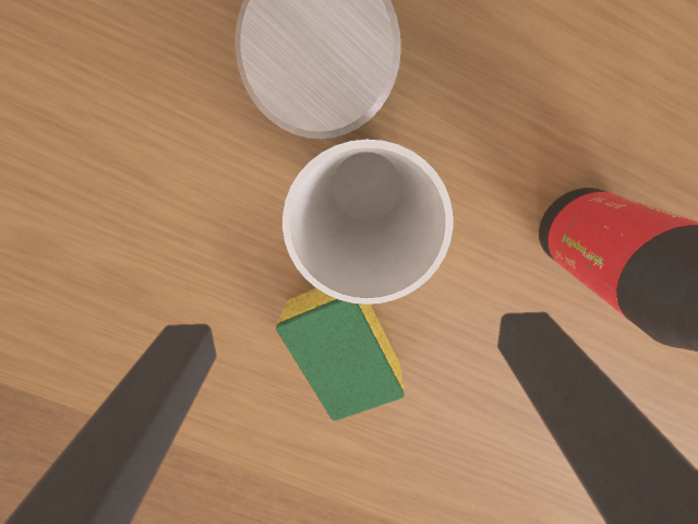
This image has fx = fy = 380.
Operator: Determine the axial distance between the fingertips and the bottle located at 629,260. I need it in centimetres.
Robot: about 8.4 cm
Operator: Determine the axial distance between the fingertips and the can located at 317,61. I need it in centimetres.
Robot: about 14.4 cm
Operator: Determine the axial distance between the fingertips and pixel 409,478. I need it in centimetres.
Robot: about 17.1 cm
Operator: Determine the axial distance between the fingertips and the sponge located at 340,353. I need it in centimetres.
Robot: about 13.7 cm
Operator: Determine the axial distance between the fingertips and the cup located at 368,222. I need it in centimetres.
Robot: about 16.9 cm
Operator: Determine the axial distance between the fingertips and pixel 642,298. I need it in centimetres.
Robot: about 6.9 cm
